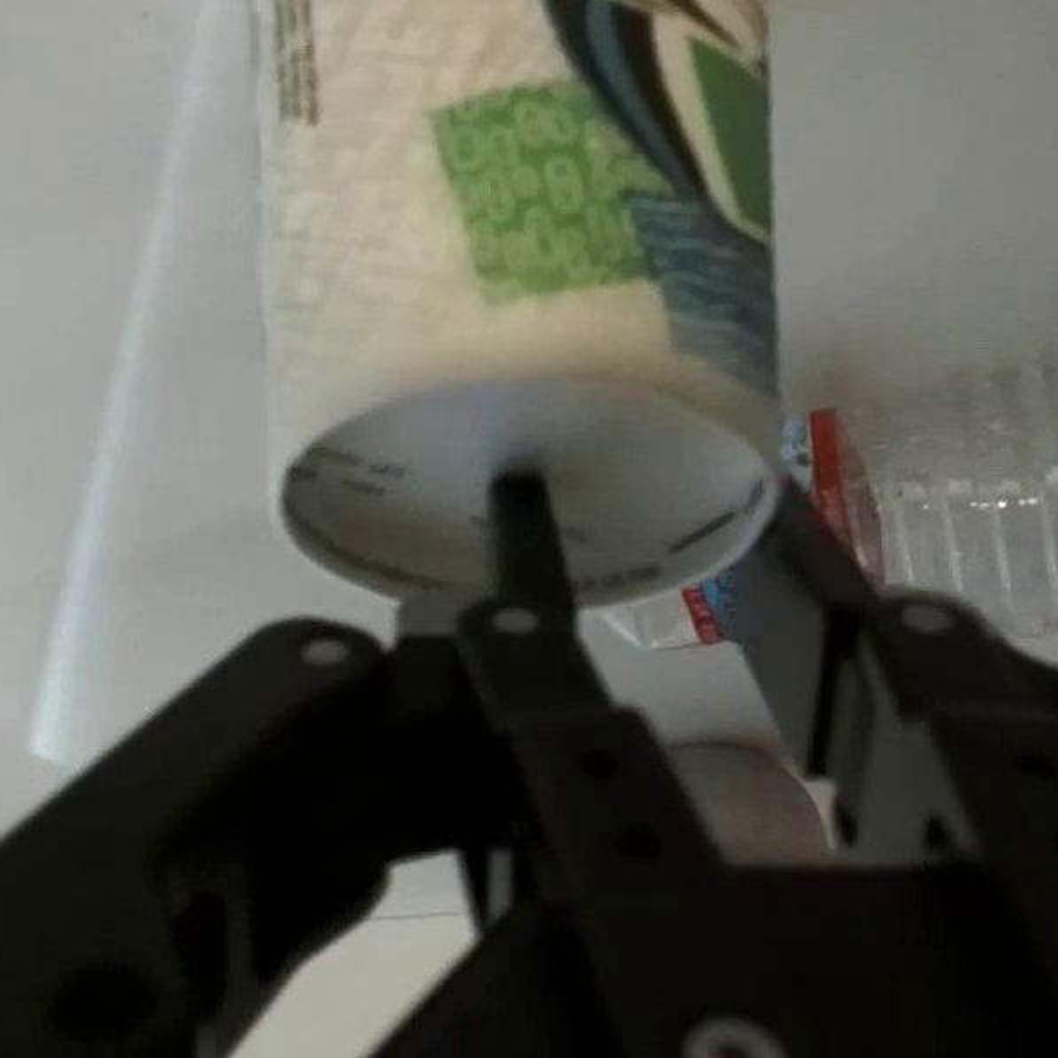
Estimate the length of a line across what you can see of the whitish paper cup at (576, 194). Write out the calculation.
Real size ≈ 6.0 cm
Endpoints: (261, 198), (771, 192)
Size in pixels = √((771 − 261)² + (198 − 192)²) = 510 px
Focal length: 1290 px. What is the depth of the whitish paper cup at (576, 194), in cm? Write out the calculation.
Distance = focal length × real size ÷ size in pixels = 1290 × 6.0 ÷ 510 = 15.2 cm
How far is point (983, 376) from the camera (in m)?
0.313
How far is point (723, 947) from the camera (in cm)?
7.6
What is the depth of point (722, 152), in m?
0.147
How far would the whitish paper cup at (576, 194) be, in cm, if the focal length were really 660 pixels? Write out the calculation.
Distance = focal length × real size ÷ size in pixels = 660 × 6.0 ÷ 510 = 7.8 cm
